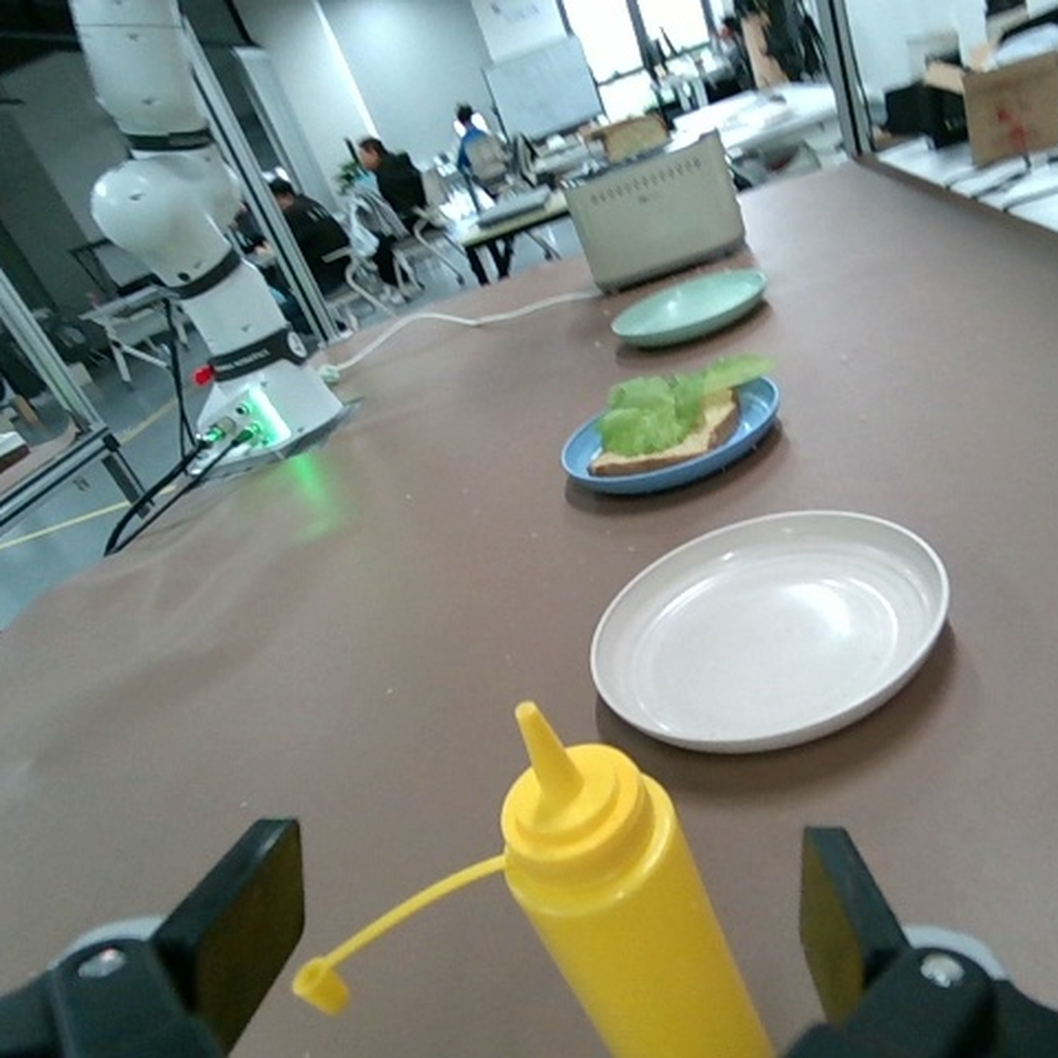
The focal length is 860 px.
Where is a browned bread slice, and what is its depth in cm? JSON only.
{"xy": [721, 406], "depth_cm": 75.1}
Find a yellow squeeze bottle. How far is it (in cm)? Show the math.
Position in the image: (598, 860)
Edges: (533, 925), (693, 860)
Size in the image = √((693 - 533)² + (925 - 860)²) = 173 px
Actual size ≈ 4.4 cm
Distance from the camera = focal length · actual size / size in the image = 860 · 4.4 / 173 = 21.9 cm
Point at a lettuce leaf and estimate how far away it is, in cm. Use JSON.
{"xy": [651, 413], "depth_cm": 75.3}
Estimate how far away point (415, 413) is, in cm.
112.8
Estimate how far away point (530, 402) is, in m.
1.01
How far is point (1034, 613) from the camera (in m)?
0.43
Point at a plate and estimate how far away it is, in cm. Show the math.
Position in the image: (774, 629)
Edges: (593, 677), (948, 588)
Size in the image = √((948 - 593)² + (677 - 588)²) = 366 px
Actual size ≈ 19.5 cm
Distance from the camera = focal length · actual size / size in the image = 860 · 19.5 / 366 = 45.8 cm
